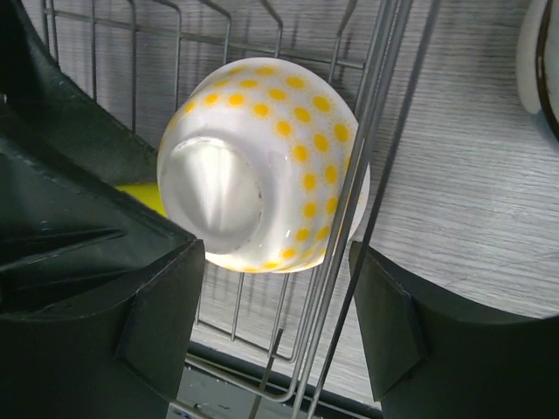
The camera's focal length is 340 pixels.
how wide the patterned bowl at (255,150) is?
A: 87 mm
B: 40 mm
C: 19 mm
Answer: A
